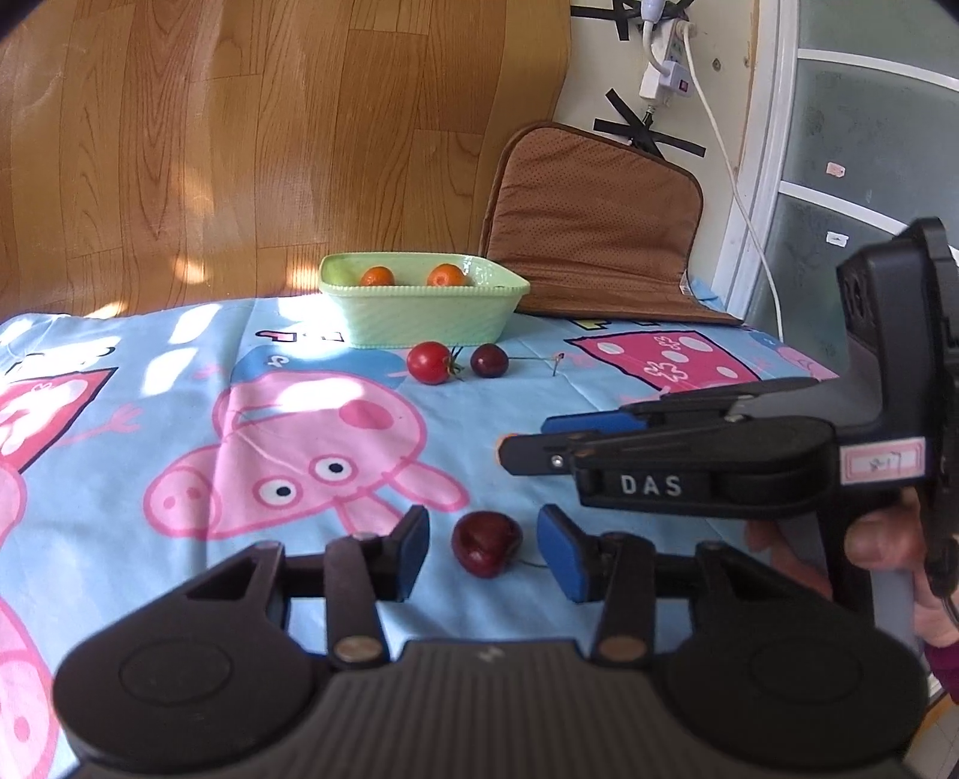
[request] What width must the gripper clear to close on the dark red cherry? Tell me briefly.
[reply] About 2.6 centimetres across.
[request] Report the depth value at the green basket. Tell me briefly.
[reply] 34.2 centimetres.
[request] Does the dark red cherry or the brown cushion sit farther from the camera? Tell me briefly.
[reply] The brown cushion is more distant.
